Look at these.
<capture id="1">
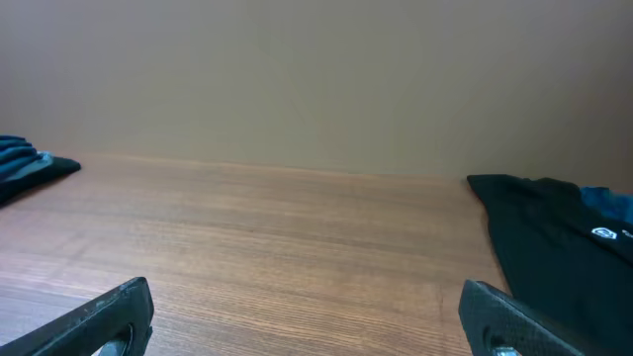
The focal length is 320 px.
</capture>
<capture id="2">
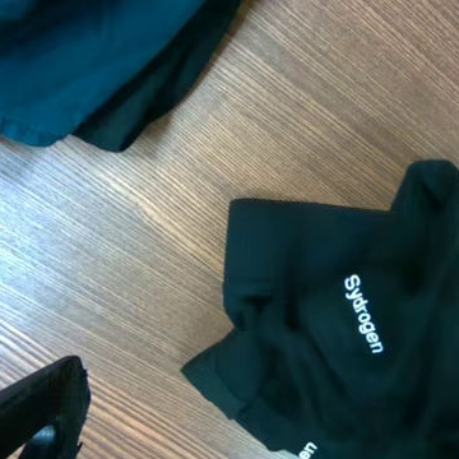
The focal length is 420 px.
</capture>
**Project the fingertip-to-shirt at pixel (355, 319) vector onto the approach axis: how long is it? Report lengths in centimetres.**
~16.2 centimeters.

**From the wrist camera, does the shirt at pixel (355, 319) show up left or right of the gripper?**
Right.

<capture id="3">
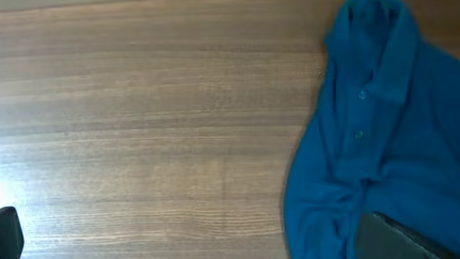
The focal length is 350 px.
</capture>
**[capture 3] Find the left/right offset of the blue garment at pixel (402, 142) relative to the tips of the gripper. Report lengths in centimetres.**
26.9 centimeters right.

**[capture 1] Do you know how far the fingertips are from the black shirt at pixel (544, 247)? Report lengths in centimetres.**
~41.3 centimeters.

